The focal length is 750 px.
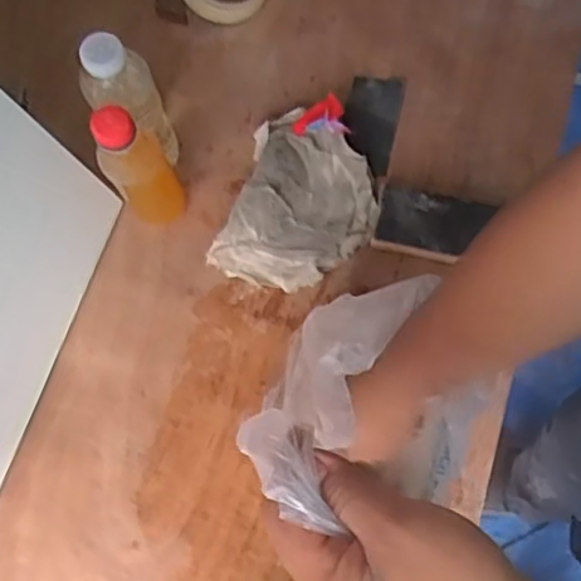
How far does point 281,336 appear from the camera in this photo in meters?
0.675

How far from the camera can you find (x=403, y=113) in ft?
2.367

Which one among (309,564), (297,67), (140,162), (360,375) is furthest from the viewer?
(297,67)

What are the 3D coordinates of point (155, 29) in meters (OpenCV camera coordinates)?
(-0.140, -0.270, 0.778)

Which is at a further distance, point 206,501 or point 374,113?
point 374,113

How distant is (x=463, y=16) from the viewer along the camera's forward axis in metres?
0.745

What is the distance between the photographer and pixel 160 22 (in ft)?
2.540

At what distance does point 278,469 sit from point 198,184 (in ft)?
1.443

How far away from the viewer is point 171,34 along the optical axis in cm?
77.5

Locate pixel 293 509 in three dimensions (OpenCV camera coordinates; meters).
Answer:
(0.001, 0.095, 0.327)

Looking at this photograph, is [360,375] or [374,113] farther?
[374,113]

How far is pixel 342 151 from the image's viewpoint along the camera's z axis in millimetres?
689

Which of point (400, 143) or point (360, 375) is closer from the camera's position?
point (360, 375)

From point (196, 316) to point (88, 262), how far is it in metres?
0.111

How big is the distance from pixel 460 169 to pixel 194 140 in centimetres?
25.9

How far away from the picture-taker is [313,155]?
0.703m

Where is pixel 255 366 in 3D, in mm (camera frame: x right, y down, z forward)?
(-31, 68, 678)

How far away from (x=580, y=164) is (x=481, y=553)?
185 mm

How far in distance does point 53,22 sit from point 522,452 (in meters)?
0.879

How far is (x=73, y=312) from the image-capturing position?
69.3 cm

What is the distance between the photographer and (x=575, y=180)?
352 millimetres

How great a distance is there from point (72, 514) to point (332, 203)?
357 mm

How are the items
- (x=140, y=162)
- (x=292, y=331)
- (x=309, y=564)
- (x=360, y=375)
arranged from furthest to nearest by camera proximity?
(x=292, y=331)
(x=140, y=162)
(x=360, y=375)
(x=309, y=564)
